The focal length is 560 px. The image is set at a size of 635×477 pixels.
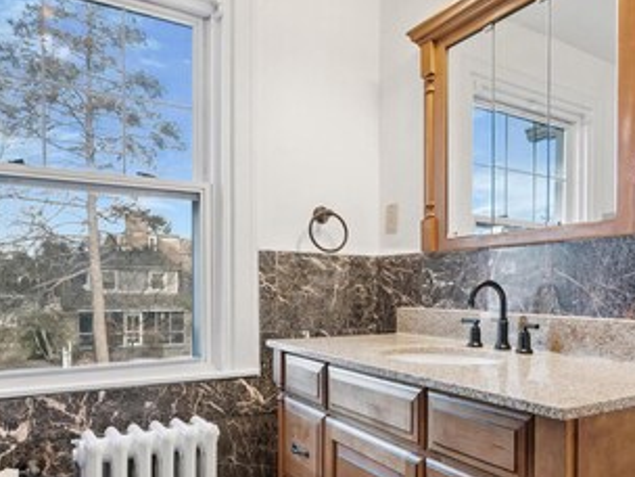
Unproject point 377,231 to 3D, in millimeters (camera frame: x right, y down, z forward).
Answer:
(278, -24, 2466)

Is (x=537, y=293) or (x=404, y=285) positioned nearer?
(x=537, y=293)

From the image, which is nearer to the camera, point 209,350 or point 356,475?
point 356,475

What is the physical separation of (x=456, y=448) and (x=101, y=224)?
1518 mm

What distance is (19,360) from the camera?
1.93 m

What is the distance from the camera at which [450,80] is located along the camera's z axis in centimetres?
212

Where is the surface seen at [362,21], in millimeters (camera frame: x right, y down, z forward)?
(219, -936, 2553)

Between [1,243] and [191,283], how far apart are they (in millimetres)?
609

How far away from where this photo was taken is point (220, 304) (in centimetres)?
217

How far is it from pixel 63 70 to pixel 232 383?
1236 mm

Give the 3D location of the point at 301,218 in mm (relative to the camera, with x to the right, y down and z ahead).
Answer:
(-47, -71, 2323)

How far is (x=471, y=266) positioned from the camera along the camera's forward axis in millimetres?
1950

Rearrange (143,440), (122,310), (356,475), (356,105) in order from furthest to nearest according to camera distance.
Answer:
(356,105), (122,310), (143,440), (356,475)

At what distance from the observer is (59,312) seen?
6.57 ft

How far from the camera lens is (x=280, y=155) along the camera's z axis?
2.32 metres

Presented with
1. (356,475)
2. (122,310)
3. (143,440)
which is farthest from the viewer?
(122,310)

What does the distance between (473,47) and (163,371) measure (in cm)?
162

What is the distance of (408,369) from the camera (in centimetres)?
127

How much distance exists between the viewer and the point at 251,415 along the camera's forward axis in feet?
6.99

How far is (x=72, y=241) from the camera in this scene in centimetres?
205

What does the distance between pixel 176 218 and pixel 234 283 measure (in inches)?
12.8

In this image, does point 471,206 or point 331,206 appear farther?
point 331,206

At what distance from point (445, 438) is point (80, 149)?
162cm
